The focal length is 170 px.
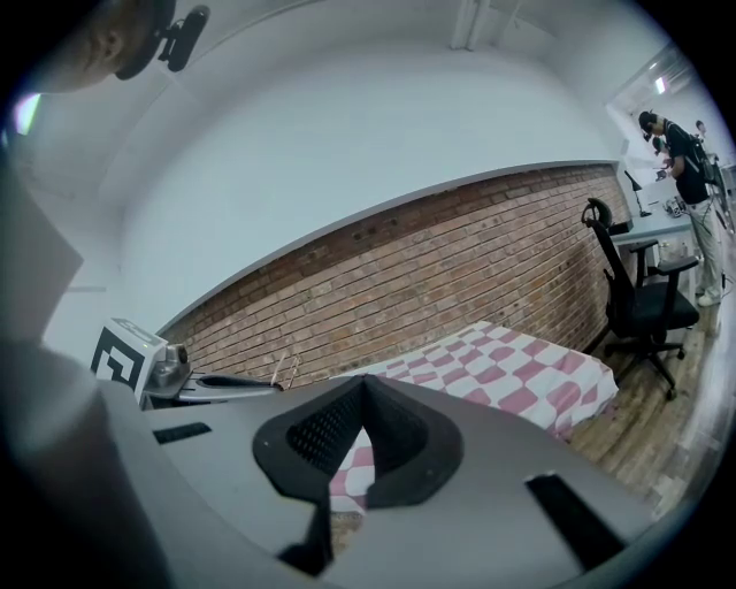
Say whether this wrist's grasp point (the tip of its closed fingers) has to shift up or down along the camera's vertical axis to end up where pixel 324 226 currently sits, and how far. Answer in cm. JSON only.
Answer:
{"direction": "up", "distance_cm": 33.4}

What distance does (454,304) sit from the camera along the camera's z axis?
0.798 meters

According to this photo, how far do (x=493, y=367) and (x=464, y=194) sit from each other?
2.719ft

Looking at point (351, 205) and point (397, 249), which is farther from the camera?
point (397, 249)

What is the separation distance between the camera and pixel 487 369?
438 millimetres

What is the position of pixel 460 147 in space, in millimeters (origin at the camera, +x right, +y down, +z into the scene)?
(448, -708, 647)

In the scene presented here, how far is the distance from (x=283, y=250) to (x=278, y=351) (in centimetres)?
54.3

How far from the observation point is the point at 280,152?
69.3 centimetres

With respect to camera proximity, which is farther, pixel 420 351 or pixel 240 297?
pixel 240 297

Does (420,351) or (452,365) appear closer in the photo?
(452,365)

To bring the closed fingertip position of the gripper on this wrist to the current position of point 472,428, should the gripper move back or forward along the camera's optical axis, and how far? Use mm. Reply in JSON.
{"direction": "back", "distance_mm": 62}

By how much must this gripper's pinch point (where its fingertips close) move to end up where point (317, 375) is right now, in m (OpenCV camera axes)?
(-0.263, 0.389, 0.747)

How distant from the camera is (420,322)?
81.1cm

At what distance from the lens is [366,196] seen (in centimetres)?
68.4

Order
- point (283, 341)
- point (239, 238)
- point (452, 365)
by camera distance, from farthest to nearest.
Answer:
point (283, 341)
point (239, 238)
point (452, 365)

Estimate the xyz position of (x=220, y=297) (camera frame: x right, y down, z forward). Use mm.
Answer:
(-927, 31, 893)

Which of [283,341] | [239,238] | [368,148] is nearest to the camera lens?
[368,148]

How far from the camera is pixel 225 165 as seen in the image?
0.707 meters

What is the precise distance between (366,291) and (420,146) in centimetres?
74.7

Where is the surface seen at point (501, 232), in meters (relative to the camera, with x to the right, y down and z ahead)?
(0.712, -0.318, 0.773)

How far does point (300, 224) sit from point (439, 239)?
0.653m

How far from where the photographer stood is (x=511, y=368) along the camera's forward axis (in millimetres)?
385

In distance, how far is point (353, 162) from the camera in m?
0.681

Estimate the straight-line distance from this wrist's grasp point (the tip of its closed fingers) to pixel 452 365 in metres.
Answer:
0.570

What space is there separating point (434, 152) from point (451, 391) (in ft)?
3.174

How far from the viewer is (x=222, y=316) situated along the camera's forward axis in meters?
0.895

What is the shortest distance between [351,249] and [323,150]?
510 mm
